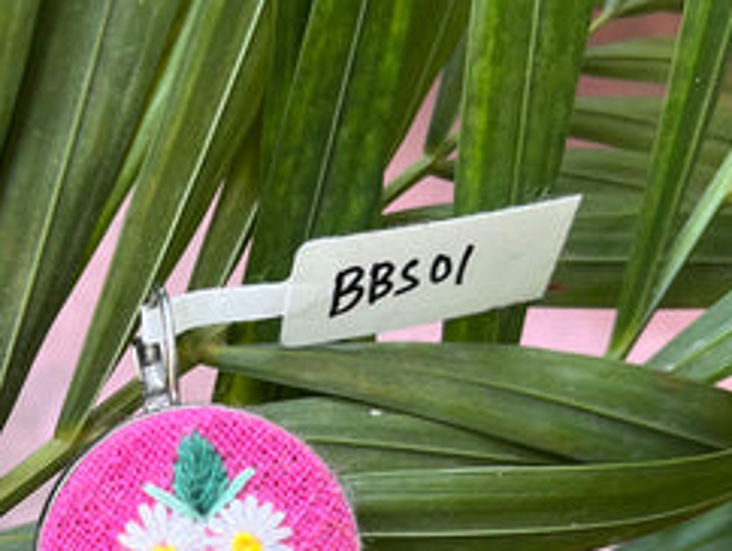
- depth reading for the spot at <346, 310>: 8.6 in
- the spot at <697, 422> camera range: 8.8 in
- measured depth of the white paper tag: 8.6 in
- spatial distance the spot at <322, 210> to the white paper tag located at <421, 273>: 0.4 in
- the spot at <319, 225> depth value: 8.7 in
- the spot at <322, 210> depth: 8.6 in
